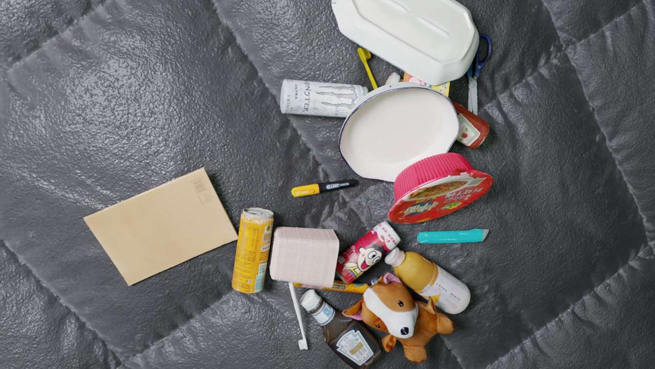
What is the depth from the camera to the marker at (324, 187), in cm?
86.5
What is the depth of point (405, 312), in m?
0.819
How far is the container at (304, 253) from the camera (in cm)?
84.7
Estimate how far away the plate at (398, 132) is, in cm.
81.0
